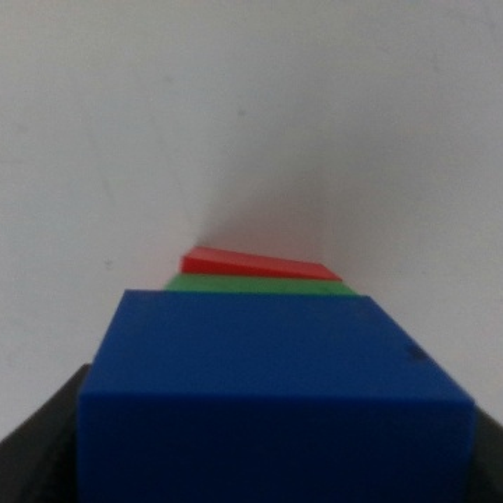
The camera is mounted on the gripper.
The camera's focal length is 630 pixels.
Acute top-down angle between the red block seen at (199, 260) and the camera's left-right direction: 4 deg
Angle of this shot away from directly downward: 5 deg
